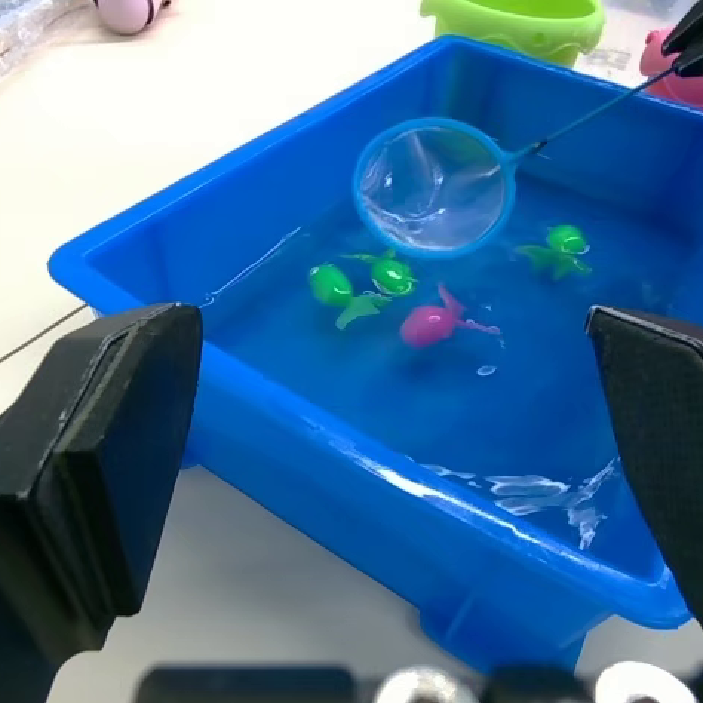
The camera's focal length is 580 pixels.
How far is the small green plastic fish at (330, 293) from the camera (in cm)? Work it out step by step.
True size: about 2.9 cm
Edge pixels: (308, 280), (367, 315)
Size in pixels = sqrt((367 - 308)^2 + (315 - 280)^2) = 69 px
Depth = focal length * true size / size in pixels = 580 * 2.9 / 69 = 24.4 cm
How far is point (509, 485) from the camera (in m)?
0.202
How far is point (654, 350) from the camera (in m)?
0.078
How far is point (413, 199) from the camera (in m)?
0.273
